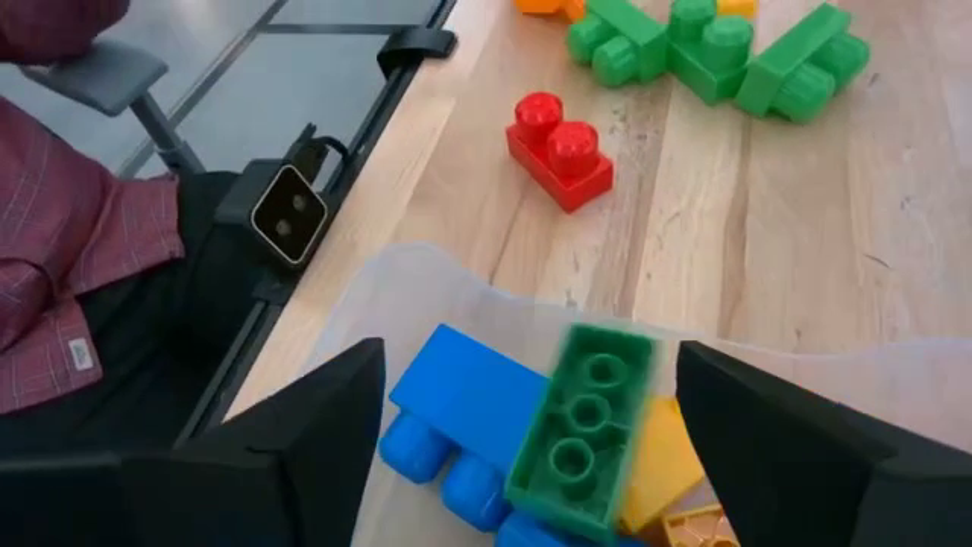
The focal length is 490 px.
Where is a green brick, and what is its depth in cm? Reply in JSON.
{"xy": [568, 476], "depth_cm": 14.8}
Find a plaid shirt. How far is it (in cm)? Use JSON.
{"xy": [88, 225], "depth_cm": 54.4}
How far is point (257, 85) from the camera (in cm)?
189.6
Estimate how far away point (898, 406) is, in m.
0.19
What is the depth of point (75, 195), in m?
0.54
